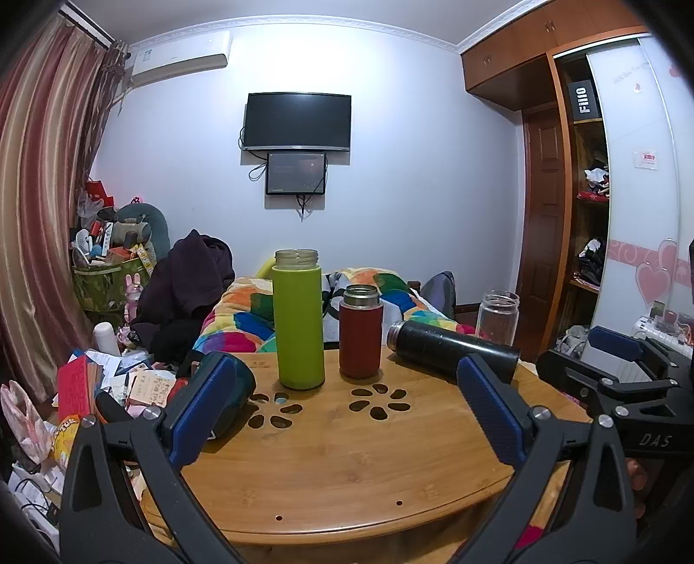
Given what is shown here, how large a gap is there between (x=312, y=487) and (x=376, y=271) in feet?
3.41

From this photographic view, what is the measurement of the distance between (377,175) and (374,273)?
1043 mm

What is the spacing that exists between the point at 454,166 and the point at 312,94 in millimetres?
1286

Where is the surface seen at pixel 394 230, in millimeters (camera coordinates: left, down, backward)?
(-361, -390, -2013)

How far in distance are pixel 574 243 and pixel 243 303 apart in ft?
5.79

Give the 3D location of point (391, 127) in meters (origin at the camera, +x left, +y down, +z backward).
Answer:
(-0.340, -1.177, -1.792)

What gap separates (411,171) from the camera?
191.8 cm

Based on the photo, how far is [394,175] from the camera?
1.90 m

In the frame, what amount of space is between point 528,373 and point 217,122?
2150 mm

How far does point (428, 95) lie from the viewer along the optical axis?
1765mm

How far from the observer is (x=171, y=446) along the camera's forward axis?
0.186 ft

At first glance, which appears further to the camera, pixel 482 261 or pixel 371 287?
pixel 482 261

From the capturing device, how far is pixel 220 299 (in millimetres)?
879

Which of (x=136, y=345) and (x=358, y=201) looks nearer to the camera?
(x=136, y=345)

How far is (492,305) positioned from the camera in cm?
36.4

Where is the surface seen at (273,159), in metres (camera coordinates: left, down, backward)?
(0.500, -0.818, -1.626)

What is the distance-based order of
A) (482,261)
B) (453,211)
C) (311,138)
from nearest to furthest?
(311,138) < (453,211) < (482,261)

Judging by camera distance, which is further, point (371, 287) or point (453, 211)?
point (453, 211)

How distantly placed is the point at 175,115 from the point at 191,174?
544 mm

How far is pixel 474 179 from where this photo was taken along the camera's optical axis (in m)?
2.05

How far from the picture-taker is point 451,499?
6.21 inches

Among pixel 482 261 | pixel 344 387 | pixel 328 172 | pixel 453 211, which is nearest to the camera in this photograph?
pixel 344 387

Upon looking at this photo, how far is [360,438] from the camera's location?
0.25 m
